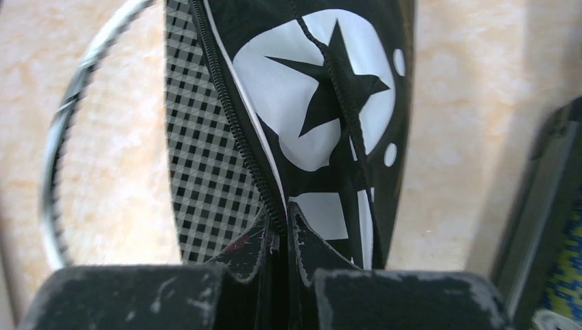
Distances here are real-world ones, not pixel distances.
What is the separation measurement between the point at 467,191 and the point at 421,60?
0.131 metres

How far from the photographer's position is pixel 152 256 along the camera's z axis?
1.092 ft

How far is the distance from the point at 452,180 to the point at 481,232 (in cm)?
4.9

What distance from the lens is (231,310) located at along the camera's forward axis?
3.5 centimetres

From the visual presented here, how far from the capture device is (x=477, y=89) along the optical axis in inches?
10.53

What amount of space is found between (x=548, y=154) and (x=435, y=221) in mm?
95

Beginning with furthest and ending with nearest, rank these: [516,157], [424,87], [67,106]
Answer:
[67,106]
[424,87]
[516,157]

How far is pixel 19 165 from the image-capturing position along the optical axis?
41.8cm

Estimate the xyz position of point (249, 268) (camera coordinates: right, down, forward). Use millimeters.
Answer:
(-10, 24, 71)

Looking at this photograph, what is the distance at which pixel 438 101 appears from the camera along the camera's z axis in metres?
0.275

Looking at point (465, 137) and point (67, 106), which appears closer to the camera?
point (465, 137)

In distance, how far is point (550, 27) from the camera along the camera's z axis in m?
0.259

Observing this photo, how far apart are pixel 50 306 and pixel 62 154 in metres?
0.466

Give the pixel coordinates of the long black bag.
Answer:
(316, 96)

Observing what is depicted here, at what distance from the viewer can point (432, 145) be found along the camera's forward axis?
270 mm

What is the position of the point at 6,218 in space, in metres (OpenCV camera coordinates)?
(-0.395, 0.072, 0.407)

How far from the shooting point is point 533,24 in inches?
10.36
